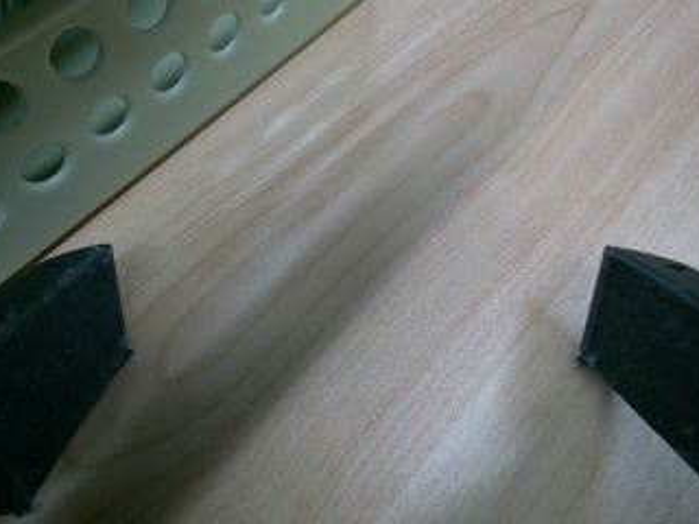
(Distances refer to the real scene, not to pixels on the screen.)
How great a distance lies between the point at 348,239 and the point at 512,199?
1.57 inches

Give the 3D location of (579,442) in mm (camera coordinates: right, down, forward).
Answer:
(43, 34, 92)

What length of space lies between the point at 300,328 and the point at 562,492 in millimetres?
57

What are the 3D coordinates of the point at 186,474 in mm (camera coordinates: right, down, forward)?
(-30, 39, 84)

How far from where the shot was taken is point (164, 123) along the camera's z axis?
0.101m

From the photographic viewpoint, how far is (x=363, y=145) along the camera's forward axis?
0.117 m

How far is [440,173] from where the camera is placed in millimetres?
115

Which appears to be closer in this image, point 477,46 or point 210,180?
point 210,180

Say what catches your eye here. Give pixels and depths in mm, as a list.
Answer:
- basket wall (16, 140): 74 mm

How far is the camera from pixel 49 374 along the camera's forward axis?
6.4 centimetres

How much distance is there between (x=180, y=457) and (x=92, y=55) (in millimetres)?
72

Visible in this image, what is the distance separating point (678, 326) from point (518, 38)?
0.097 meters

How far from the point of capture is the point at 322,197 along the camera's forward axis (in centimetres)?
11.0

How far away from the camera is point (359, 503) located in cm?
8.5

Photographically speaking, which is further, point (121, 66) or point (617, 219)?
point (617, 219)

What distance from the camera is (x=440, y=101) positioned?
4.90 inches

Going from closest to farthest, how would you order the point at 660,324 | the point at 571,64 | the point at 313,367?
the point at 660,324
the point at 313,367
the point at 571,64

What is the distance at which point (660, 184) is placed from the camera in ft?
0.387
